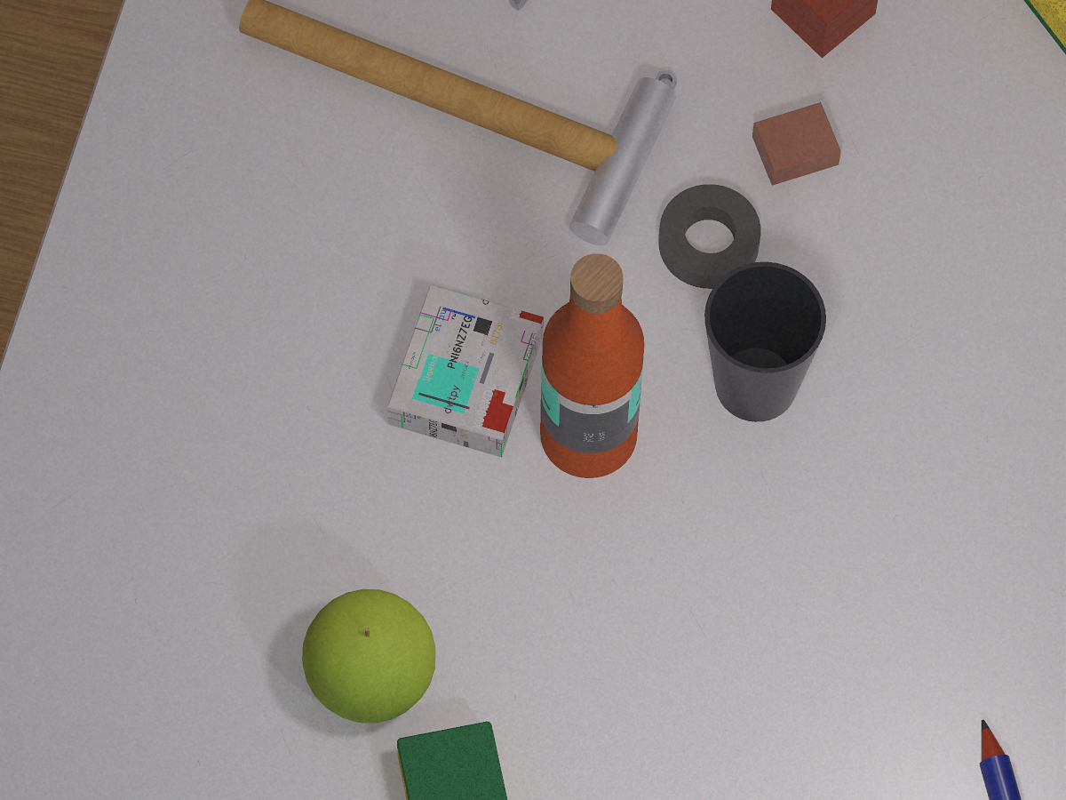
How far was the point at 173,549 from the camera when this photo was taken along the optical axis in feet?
8.986

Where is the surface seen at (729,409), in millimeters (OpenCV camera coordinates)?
(121, 6, 2771)

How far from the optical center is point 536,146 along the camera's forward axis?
2833 millimetres

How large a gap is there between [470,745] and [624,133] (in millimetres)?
416

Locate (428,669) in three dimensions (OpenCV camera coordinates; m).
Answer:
(-0.062, 0.159, 2.659)

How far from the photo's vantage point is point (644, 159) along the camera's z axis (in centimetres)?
282.6

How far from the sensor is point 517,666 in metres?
2.712

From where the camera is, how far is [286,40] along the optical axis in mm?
2853

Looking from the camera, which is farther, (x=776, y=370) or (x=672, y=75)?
(x=672, y=75)

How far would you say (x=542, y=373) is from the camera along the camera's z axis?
2674 millimetres

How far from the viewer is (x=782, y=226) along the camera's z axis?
9.276 ft

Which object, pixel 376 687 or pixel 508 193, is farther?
pixel 508 193

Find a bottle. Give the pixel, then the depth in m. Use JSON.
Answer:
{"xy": [592, 374], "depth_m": 2.623}

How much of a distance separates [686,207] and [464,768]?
1.299 ft

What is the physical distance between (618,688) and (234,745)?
0.233m

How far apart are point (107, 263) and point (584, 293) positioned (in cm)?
39.3

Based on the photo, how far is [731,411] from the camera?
2.772 metres
